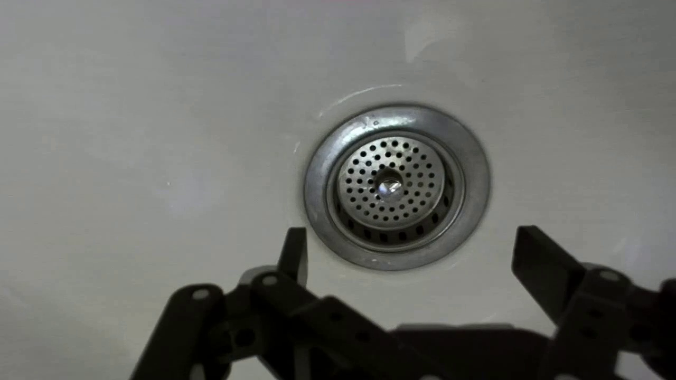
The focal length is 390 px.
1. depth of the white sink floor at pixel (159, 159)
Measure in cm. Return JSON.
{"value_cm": 22.3}
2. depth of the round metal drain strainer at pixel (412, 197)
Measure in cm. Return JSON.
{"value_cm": 24.0}
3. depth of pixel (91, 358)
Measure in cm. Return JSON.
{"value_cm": 26.5}
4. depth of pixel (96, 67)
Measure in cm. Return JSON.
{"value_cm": 20.0}
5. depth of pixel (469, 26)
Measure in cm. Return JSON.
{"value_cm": 19.2}
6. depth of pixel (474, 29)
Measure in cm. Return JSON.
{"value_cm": 19.3}
